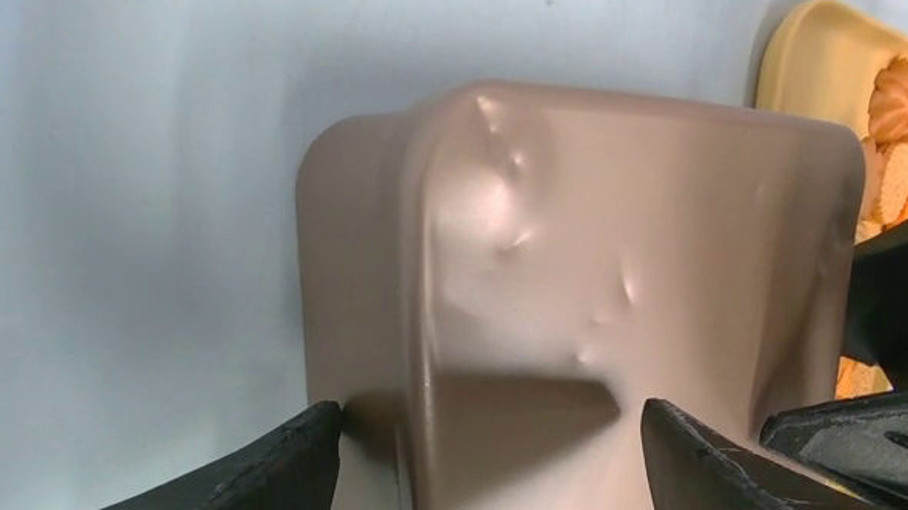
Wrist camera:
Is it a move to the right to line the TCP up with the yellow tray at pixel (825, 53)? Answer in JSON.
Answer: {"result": true}
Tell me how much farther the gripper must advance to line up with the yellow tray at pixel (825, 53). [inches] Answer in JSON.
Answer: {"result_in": 8.2}
